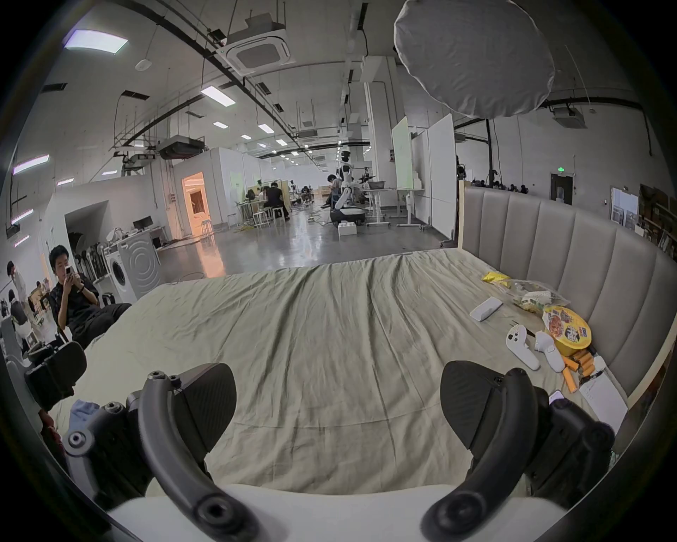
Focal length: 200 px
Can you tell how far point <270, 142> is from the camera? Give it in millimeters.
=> 6216 mm
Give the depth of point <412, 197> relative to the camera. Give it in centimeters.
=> 384.7 cm
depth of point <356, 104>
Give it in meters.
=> 5.237 m
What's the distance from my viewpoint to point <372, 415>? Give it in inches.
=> 12.0 in
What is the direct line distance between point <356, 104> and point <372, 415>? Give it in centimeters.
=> 773.4 cm
